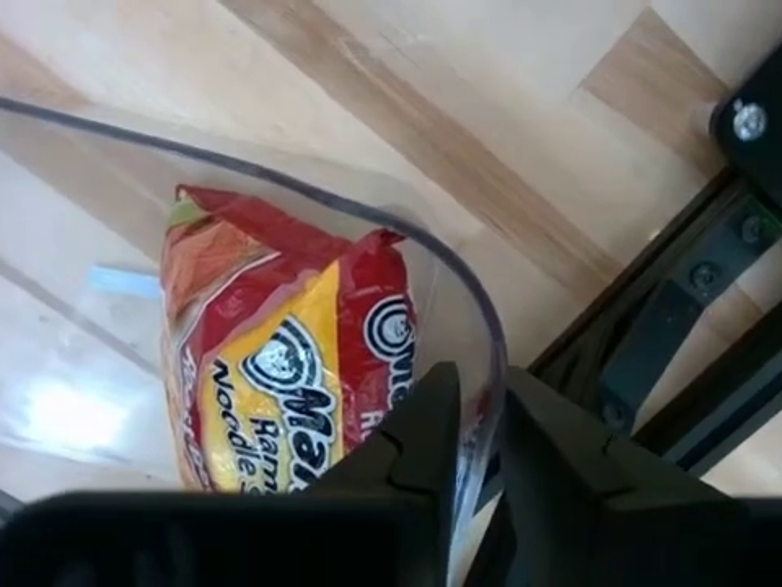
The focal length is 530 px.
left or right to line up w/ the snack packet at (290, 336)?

That's left.

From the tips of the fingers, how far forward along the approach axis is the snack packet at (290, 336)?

2.2 cm from the fingertips.

